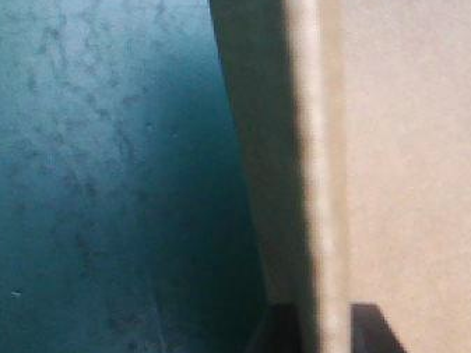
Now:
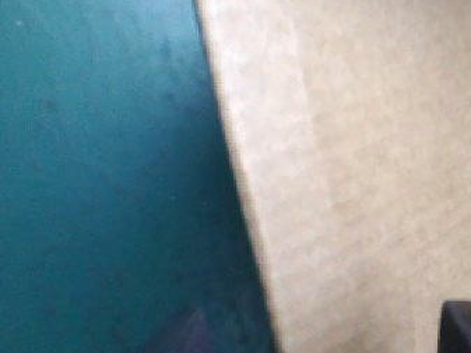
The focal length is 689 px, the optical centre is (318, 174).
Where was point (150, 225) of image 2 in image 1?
[130, 151]
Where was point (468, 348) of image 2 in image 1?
on the gripper
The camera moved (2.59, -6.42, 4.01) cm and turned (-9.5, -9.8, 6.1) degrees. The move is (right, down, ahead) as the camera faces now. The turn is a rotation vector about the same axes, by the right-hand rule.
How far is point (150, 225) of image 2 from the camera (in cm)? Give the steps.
In image 1: (130, 151)
Lens distortion: small
With the camera's turn undone = (130, 151) rotated by (9.5, 9.8, -6.1) degrees = (243, 51)
Shift in y = 51 - 225 = -174 px
Pixels from centre = 51 - 174 = -123 px
Depth = (focal length · move down - pixels from centre · move ahead) / shift = (689 · (-6.42) - (-123) · 4.01) / (-174) = (-4423.38 - (-493.23)) / (-174) = -3930.15 / (-174) = 22.6 cm
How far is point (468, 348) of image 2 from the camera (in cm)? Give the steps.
In image 1: it moves with the camera, so can't triangulate
Depth ≈ 9.9 cm
